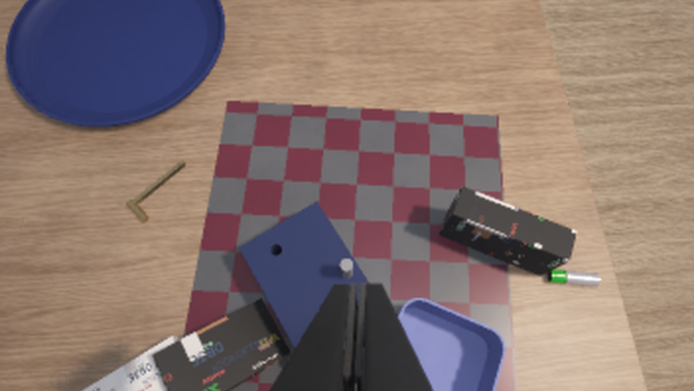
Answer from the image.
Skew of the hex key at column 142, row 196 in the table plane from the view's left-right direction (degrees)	45
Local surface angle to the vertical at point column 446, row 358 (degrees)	90
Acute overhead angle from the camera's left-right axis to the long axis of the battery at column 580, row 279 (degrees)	6
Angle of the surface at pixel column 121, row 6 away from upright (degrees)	90
